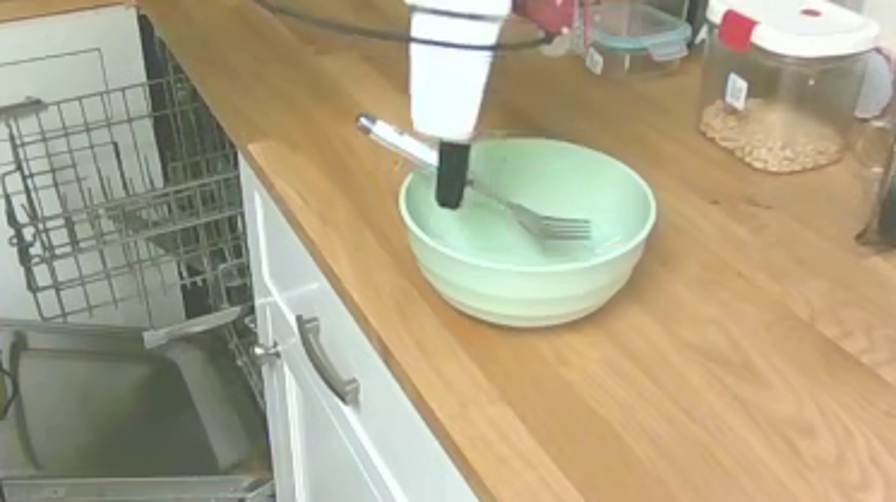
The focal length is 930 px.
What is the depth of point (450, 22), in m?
0.560
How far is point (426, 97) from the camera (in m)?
0.572
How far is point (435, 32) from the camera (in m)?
0.559
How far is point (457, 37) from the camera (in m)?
0.558
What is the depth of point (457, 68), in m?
0.561
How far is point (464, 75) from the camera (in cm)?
56.2
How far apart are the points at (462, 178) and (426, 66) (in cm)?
15.5
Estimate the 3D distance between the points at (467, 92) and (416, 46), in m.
0.041
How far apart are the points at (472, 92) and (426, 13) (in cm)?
5.5
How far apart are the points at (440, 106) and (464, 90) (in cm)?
1.9
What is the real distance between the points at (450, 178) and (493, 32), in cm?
16.9
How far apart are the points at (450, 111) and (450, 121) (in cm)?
0.6
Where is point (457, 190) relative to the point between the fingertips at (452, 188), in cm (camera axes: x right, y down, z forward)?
0.3, 0.2, -1.0
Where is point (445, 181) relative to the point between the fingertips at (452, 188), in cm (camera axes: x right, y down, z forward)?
-0.6, -0.6, -1.4
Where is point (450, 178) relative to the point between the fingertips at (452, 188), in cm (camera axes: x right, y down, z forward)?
-0.2, -0.8, -1.7
